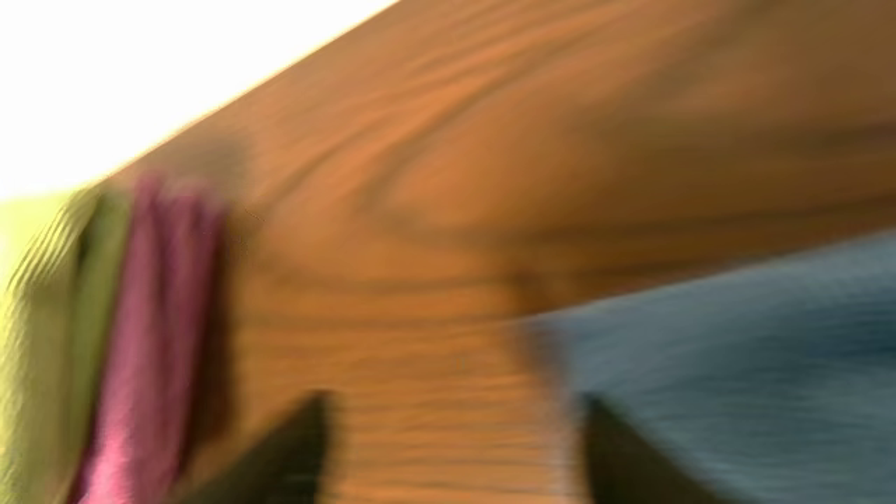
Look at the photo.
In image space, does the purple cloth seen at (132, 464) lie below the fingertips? Yes.
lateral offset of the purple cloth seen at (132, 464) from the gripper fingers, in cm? Just about 12.3 centimetres to the left.
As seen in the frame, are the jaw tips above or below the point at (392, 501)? The jaw tips appear above the point at (392, 501) in the frame.
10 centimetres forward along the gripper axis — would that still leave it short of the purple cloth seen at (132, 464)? No.
